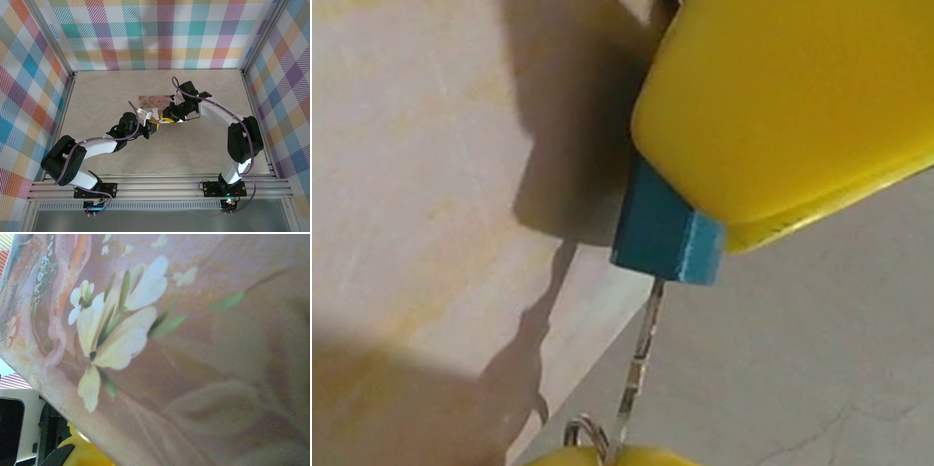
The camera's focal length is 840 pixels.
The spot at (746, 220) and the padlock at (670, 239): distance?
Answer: 0.007 meters
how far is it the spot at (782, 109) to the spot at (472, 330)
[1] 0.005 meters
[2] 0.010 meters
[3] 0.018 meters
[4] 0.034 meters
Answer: 4
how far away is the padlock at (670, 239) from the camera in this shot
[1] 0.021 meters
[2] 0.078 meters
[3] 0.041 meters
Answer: 2
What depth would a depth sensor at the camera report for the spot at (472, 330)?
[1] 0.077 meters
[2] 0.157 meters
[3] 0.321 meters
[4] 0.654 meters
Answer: 1
